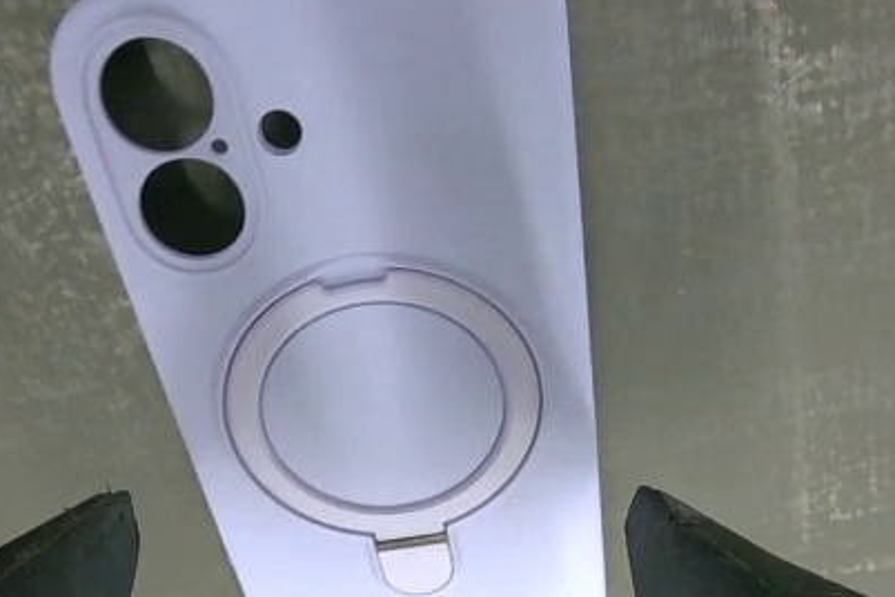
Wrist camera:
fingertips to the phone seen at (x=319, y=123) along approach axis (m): 0.032
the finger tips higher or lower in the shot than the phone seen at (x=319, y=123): lower
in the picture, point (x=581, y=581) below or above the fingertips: below
